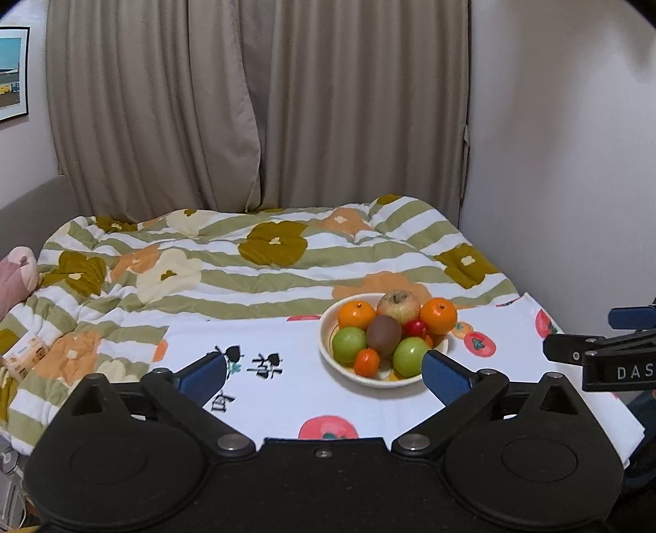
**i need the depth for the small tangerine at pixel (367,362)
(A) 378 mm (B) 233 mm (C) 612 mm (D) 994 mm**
(A)

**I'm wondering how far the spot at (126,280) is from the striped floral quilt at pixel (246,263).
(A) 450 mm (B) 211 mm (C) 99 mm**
(A)

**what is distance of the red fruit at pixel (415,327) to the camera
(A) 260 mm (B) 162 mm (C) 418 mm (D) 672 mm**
(C)

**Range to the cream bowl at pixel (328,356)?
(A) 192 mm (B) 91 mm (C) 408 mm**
(C)

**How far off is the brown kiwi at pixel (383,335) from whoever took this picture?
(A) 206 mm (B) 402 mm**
(B)

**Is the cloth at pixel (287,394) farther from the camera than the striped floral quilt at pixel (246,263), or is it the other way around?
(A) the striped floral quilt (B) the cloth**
(A)

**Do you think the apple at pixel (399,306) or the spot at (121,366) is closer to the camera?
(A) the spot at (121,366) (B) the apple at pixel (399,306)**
(B)

